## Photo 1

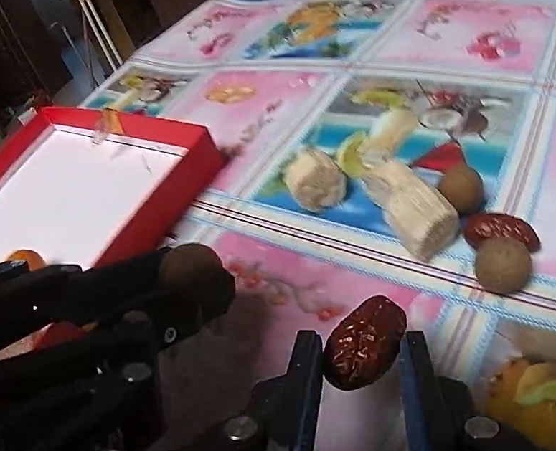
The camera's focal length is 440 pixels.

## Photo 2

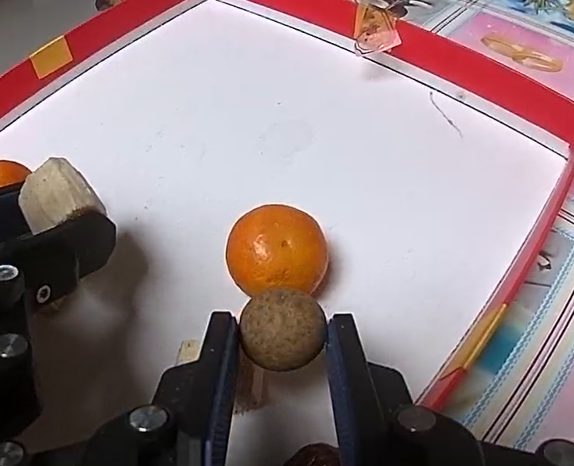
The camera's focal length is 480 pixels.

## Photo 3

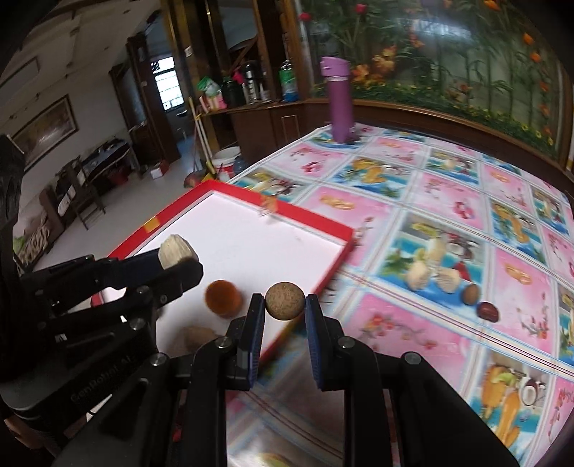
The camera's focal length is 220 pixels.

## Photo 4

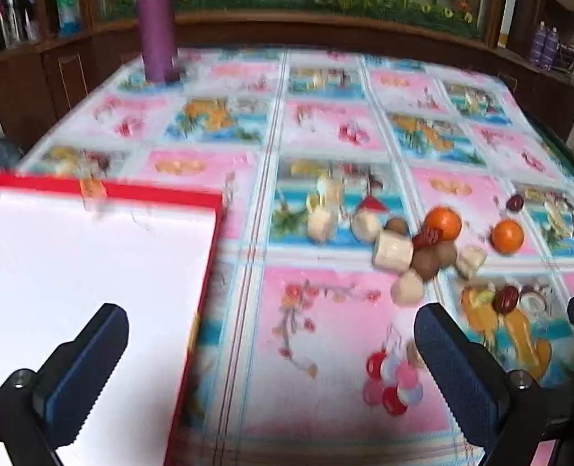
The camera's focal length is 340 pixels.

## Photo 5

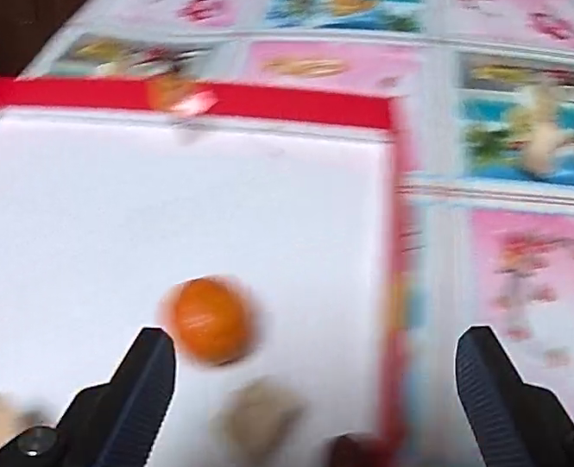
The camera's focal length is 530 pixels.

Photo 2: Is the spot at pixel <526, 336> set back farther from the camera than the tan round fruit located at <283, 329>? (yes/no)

Yes.

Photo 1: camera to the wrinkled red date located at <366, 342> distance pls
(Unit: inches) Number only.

4.3

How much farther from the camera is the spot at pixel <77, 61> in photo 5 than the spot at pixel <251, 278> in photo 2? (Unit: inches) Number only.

8.2

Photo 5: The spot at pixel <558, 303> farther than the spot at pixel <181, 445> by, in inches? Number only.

1.2

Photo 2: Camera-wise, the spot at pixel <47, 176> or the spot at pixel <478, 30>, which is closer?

spot at pixel <47, 176>

